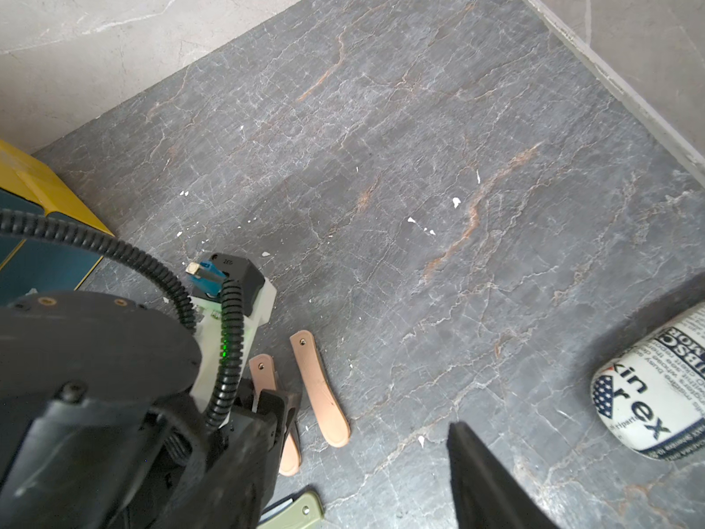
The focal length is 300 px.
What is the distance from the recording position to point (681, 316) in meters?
0.21

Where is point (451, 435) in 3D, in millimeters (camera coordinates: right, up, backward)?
(28, -45, -83)

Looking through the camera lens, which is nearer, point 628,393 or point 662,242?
point 628,393

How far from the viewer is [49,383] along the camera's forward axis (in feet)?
0.26

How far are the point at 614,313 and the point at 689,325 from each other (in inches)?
1.67

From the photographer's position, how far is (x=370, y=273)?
0.29 metres

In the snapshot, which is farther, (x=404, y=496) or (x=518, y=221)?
(x=518, y=221)

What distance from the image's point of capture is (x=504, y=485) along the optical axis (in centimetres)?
5.9

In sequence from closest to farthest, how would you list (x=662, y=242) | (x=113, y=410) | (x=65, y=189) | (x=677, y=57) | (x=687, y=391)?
1. (x=113, y=410)
2. (x=687, y=391)
3. (x=662, y=242)
4. (x=677, y=57)
5. (x=65, y=189)

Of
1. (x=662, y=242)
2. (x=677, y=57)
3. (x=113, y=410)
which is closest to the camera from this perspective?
(x=113, y=410)

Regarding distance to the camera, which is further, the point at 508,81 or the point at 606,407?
the point at 508,81

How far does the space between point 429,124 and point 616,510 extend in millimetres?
347

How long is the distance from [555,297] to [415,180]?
16.7cm

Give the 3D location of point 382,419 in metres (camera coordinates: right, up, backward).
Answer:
(0.026, -0.125, -0.254)

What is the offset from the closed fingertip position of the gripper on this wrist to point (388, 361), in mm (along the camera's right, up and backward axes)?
(29, -31, -172)

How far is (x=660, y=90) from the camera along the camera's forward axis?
0.28 metres

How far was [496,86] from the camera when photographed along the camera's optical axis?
1.067ft

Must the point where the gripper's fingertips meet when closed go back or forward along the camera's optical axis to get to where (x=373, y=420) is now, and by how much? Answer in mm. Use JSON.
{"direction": "forward", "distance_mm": 161}

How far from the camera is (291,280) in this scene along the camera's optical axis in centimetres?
31.2

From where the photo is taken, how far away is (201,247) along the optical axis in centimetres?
35.1

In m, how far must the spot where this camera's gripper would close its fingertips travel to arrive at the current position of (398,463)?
0.18

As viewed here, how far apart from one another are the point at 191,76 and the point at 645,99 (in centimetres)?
56.2

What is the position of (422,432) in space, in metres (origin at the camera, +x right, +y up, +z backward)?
(0.059, -0.131, -0.244)

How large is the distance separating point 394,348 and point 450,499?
0.11 m

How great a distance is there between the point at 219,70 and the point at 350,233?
323 millimetres

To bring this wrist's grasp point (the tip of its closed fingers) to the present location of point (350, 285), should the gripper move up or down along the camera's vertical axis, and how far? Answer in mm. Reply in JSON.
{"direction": "up", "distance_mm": 31}

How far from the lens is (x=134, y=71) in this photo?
0.46 meters
